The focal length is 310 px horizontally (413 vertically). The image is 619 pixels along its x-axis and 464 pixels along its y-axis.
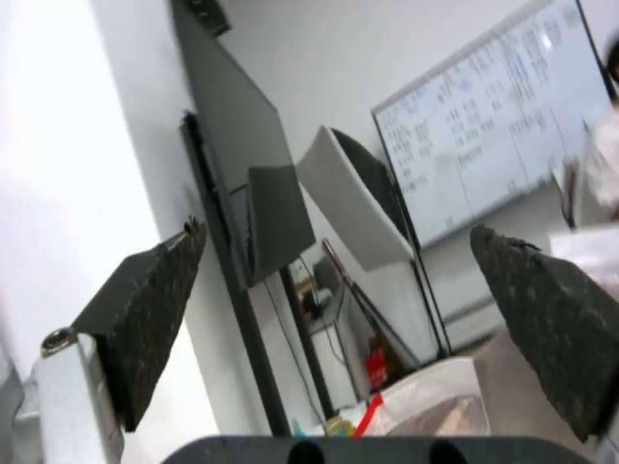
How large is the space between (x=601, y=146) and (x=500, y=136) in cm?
101.7

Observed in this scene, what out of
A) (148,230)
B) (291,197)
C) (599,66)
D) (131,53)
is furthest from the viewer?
(599,66)

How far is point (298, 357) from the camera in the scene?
1.303 metres

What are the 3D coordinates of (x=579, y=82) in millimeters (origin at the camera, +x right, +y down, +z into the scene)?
(2109, -885, 2438)

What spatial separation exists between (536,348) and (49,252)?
3.461 ft

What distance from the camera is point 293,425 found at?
106.8 cm

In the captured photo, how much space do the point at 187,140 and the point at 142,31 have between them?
372 mm

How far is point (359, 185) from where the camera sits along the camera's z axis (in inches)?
62.49

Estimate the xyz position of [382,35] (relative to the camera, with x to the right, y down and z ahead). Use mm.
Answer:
(622, -1281, 2699)

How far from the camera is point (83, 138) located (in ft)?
2.612

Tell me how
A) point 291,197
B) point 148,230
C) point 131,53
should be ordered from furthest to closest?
point 291,197 → point 131,53 → point 148,230

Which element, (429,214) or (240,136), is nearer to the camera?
(240,136)

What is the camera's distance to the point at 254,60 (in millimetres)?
2905

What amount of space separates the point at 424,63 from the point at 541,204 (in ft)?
4.497

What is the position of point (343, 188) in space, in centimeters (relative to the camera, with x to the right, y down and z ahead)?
(17.6, -17.4, 166.1)

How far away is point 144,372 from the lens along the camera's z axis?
8.2cm

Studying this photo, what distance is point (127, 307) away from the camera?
0.255 feet

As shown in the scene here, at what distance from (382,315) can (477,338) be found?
2.799ft

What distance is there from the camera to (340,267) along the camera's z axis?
274.8 cm

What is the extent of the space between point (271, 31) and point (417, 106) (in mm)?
1407

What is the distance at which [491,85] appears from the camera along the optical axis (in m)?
2.533

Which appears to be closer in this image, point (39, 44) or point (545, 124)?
point (39, 44)

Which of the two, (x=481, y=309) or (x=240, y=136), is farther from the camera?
(x=481, y=309)
